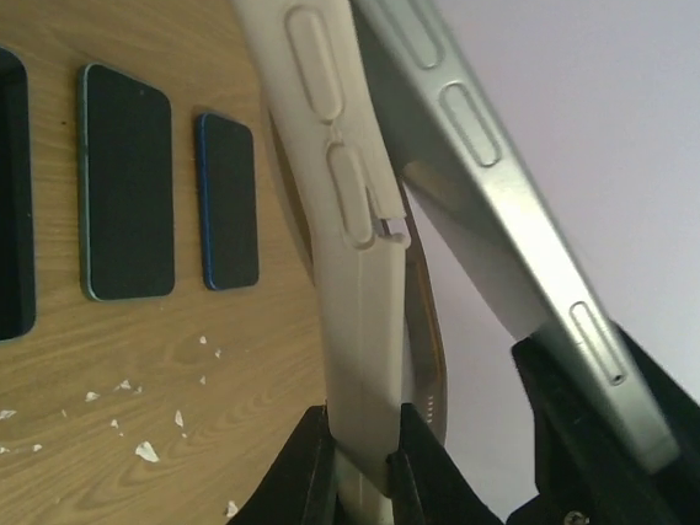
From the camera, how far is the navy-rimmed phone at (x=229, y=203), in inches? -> I'd estimate 16in.
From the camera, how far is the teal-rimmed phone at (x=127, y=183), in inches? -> I'd estimate 12in.
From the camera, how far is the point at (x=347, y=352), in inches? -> I'd estimate 3in.
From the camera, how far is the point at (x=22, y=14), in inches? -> I'd estimate 10in.
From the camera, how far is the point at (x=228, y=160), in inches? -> I'd estimate 16in.
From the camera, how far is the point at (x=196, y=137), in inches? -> I'd estimate 15in.
